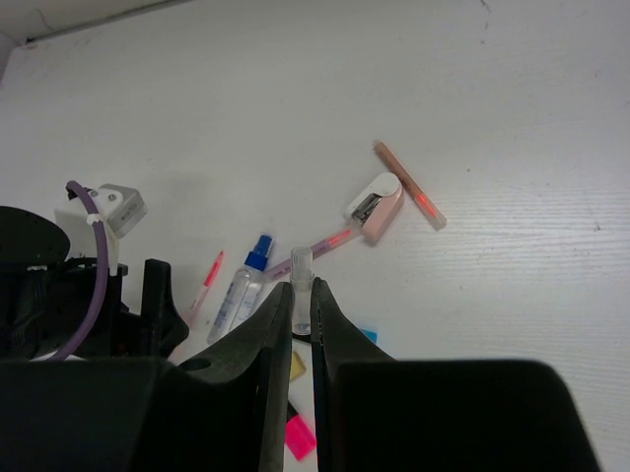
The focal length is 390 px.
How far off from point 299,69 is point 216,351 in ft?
1.580

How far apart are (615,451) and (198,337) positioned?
1.286 feet

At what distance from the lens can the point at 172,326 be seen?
37.9 cm

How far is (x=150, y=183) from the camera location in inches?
20.79

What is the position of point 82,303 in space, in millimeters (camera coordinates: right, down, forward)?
(-180, 52, 299)

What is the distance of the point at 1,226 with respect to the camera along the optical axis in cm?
22.7

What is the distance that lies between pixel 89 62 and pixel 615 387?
82.5cm

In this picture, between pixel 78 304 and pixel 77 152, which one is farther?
pixel 77 152

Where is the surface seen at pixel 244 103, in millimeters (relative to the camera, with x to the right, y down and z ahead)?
(-93, -174, 514)

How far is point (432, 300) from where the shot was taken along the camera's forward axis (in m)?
0.368

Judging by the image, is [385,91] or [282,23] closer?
[385,91]

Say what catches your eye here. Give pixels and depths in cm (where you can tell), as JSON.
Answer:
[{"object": "small clear tube", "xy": [301, 264]}, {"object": "pale pink pen", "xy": [331, 239], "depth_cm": 41.3}]

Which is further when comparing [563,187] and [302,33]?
[302,33]

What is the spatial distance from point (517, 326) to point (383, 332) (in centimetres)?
11.9

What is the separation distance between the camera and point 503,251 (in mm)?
359

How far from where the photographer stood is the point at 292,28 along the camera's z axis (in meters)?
0.526

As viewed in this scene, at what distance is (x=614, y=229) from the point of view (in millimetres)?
335

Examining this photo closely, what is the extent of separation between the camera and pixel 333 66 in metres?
0.484
